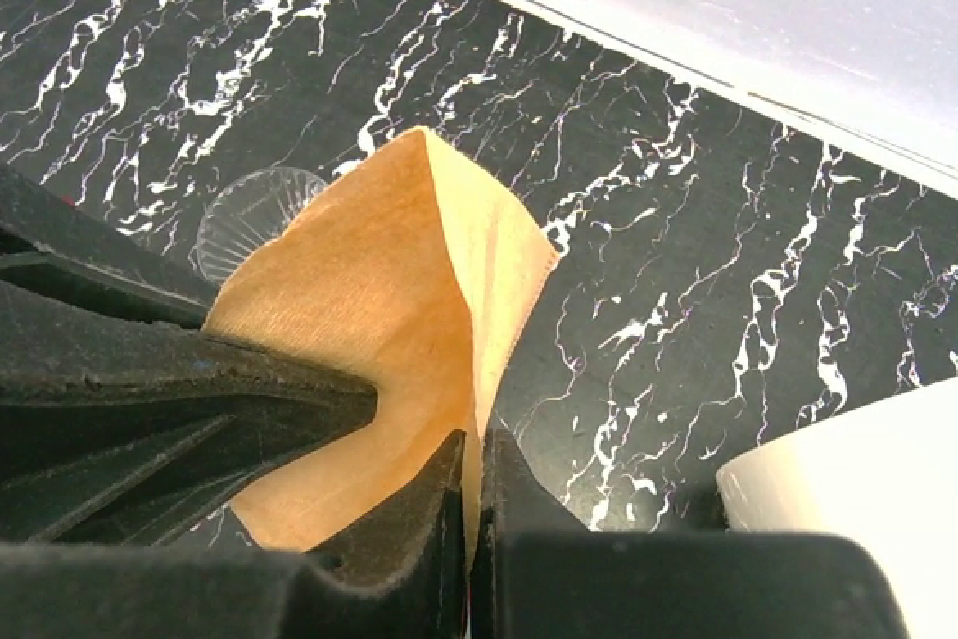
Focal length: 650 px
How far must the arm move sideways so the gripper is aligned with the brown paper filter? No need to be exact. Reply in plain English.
Looks like 7 mm to the left.

